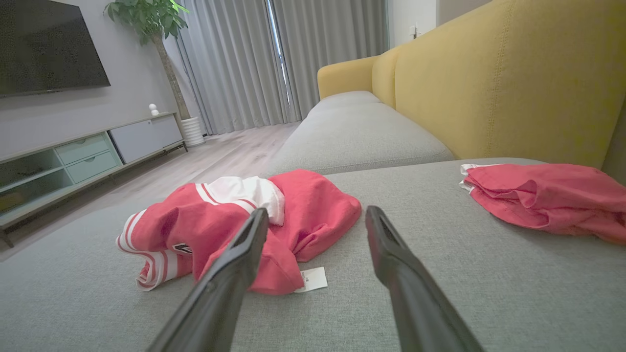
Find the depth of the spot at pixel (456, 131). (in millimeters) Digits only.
665

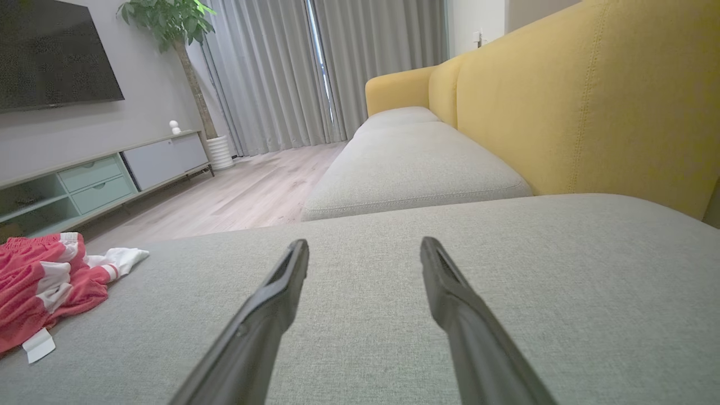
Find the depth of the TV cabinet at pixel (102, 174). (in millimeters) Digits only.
1854

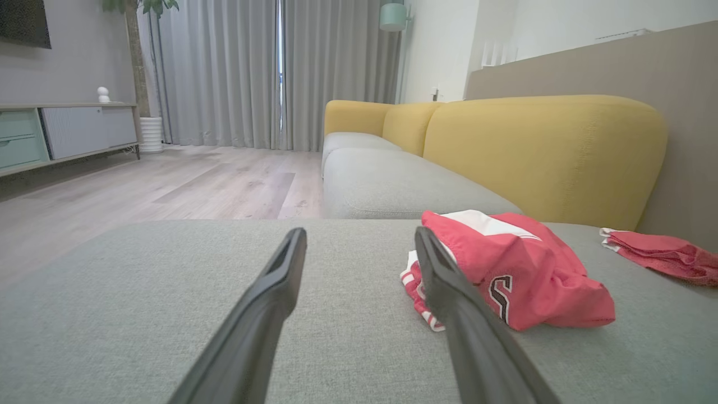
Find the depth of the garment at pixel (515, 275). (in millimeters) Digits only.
256

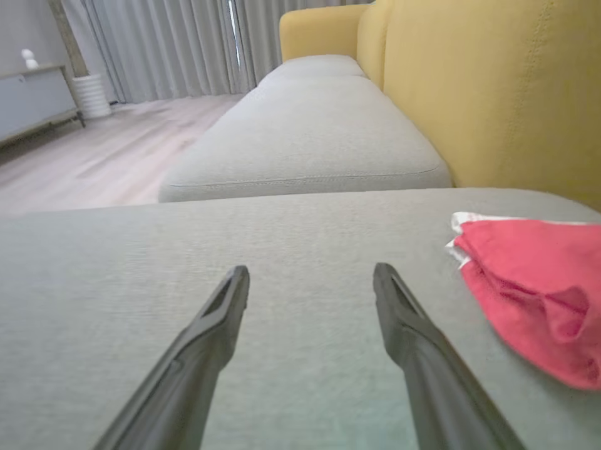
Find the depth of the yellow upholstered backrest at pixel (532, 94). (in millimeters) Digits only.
422

